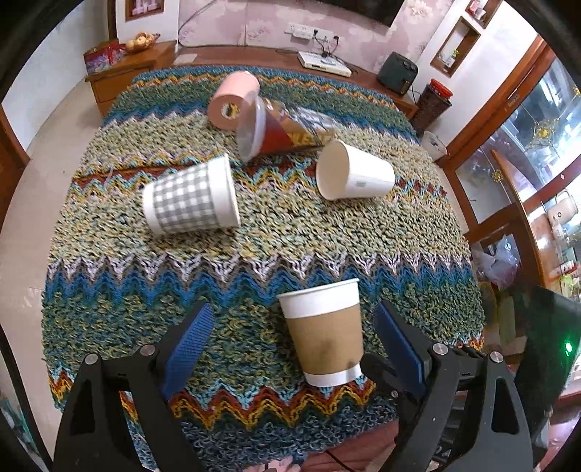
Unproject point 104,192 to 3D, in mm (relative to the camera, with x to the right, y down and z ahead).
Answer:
(-240, -65, 207)

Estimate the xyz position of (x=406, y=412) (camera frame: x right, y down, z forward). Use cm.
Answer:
(6.1, 9.0, 8.1)

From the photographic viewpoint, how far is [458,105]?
121.9cm

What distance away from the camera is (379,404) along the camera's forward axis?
186 millimetres

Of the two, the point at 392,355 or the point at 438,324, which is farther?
the point at 438,324

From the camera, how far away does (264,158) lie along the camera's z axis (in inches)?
10.46

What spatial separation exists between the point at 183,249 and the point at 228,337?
0.096m

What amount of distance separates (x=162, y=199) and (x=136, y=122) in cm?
23.1

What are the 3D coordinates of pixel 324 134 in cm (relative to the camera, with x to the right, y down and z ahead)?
(4.2, -13.7, 25.6)

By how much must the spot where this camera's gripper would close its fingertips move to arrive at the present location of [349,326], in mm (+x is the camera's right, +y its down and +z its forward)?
(44, 27, 24)

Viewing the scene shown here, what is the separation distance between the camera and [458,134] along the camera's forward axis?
130.5 cm

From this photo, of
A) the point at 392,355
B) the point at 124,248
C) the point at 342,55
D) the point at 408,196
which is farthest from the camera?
the point at 342,55

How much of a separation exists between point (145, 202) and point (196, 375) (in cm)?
16.3

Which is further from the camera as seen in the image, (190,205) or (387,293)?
(387,293)

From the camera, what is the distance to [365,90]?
0.452m

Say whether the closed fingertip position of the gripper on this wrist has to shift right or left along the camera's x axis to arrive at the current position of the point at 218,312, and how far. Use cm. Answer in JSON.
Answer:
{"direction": "left", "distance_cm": 6.8}

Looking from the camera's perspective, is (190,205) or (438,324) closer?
(190,205)

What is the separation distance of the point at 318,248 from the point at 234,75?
0.284 meters

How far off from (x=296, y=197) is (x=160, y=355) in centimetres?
22.5

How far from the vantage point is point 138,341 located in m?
0.163

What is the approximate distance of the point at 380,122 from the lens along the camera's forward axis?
0.396 meters

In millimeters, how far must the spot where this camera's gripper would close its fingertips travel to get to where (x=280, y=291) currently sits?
88

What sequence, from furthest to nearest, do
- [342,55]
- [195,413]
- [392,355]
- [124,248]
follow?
[342,55], [124,248], [195,413], [392,355]

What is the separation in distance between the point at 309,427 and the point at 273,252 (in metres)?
0.187

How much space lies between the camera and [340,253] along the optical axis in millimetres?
248

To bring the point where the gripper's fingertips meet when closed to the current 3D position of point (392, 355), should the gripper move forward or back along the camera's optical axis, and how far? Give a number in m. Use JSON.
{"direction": "back", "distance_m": 0.046}
